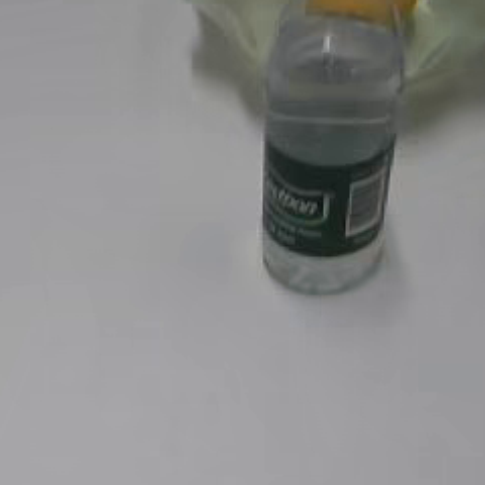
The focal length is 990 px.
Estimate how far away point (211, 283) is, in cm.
48.4
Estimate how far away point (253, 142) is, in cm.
55.1
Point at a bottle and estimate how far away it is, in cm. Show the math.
Pixel: (336, 51)
Endpoints: (268, 114), (395, 118)
Span in the image = √((395 - 268)² + (118 - 114)²) = 127 px
Physical span ≈ 5.2 cm
Depth = focal length × physical span / span in the image = 990 × 5.2 / 127 = 40.5 cm
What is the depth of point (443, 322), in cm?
46.1
